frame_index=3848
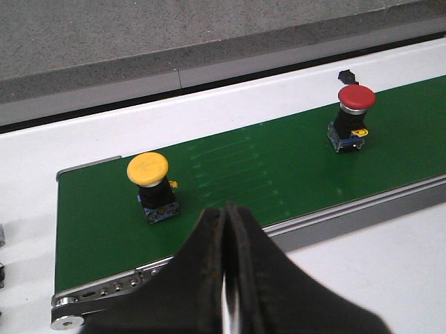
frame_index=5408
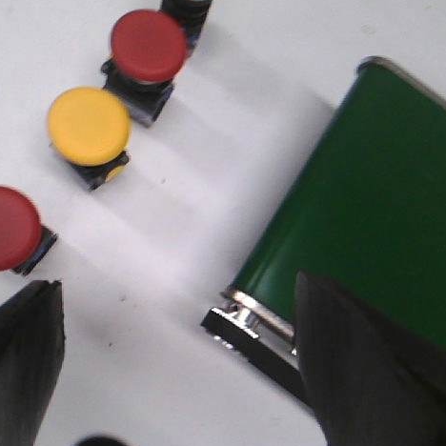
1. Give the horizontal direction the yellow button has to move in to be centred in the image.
right
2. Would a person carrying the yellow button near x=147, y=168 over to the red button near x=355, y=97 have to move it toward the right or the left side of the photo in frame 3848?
right
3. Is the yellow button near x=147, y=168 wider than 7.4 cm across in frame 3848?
no
